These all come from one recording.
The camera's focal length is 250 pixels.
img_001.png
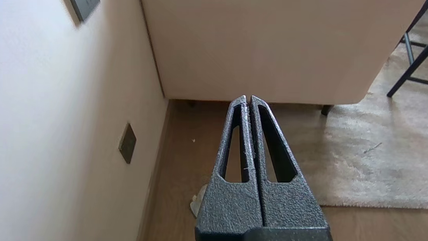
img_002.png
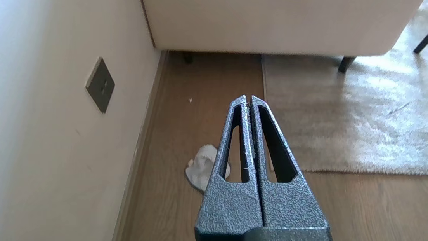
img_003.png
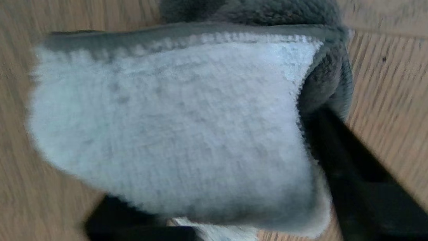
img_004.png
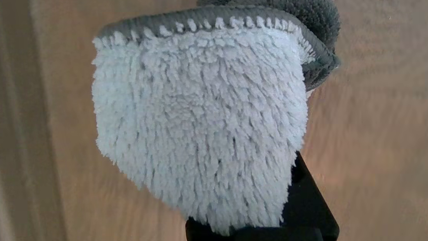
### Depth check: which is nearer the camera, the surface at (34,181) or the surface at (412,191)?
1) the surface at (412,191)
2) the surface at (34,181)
1

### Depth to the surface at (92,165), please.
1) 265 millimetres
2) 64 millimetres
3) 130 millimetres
1

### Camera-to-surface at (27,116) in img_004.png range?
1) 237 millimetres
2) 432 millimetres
1

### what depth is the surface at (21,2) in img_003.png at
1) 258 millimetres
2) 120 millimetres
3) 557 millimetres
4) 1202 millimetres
2

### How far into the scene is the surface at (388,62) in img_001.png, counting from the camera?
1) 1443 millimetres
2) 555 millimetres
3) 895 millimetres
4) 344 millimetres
1

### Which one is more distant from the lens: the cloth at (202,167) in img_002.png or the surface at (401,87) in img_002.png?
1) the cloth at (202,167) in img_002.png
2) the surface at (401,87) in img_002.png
2

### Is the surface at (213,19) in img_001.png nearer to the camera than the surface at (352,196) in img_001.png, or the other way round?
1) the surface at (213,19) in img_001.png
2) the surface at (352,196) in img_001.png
1

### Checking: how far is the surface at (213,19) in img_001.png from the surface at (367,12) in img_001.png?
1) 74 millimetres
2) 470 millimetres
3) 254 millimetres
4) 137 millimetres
2

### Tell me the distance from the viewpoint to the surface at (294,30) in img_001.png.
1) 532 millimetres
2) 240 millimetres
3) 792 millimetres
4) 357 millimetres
3

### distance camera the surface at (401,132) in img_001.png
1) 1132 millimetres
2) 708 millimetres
1

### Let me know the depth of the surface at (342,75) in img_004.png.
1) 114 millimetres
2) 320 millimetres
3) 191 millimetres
3

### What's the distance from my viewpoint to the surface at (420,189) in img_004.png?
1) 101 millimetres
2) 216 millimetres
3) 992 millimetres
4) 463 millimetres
2

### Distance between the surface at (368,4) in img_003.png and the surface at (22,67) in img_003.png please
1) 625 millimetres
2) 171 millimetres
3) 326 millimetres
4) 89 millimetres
2

